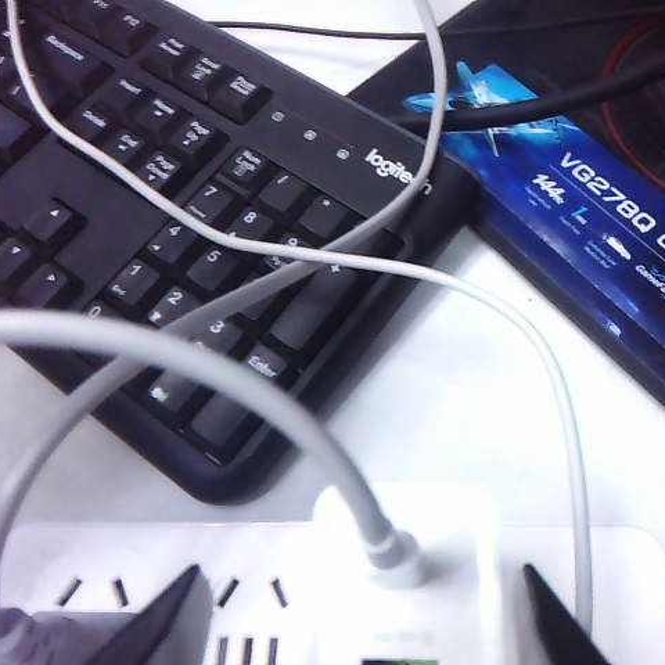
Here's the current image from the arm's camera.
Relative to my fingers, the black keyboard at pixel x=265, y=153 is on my left.
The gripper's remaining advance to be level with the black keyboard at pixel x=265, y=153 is 17.4 centimeters.
